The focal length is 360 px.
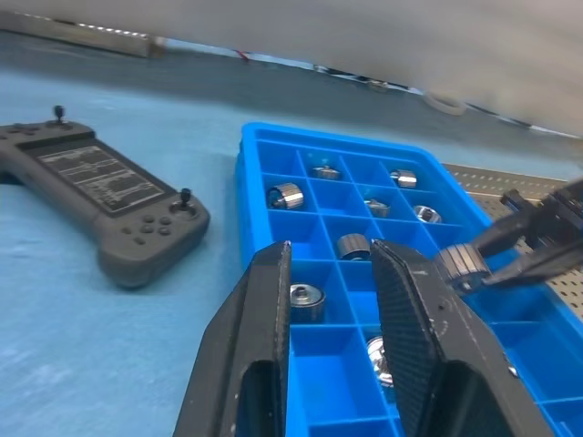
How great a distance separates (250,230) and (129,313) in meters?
0.095

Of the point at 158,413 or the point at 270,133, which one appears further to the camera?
the point at 270,133

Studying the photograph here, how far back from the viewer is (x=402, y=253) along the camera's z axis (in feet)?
0.267

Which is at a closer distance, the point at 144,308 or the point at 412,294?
the point at 412,294

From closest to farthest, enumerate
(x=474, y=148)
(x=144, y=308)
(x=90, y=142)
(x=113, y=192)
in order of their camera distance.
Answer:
(x=144, y=308)
(x=113, y=192)
(x=90, y=142)
(x=474, y=148)

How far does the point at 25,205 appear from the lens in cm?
27.8

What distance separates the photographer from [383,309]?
85 millimetres

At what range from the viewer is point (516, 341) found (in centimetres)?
26.6

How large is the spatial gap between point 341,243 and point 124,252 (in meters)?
0.160

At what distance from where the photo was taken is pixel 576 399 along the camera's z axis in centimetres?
22.0

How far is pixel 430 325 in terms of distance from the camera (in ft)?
0.205

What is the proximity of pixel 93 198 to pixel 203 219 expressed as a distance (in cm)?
8.3

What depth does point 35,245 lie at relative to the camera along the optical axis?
0.251 metres

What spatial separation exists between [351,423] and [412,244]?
18.8 cm

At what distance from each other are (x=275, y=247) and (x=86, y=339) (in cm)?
17.9

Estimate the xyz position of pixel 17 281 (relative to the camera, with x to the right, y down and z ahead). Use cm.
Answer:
(-17.6, 4.1, 22.7)

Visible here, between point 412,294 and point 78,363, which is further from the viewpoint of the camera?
point 78,363

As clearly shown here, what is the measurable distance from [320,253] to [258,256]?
20.7 cm

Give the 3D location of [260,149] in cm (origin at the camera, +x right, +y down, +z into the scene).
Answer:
(-3.2, -7.1, 36.4)

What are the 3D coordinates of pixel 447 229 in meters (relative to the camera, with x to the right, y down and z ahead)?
(0.150, 0.011, 0.342)

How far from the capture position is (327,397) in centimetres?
20.1

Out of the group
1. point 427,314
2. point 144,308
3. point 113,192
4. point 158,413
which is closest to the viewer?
point 427,314

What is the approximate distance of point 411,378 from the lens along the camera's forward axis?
6.7cm
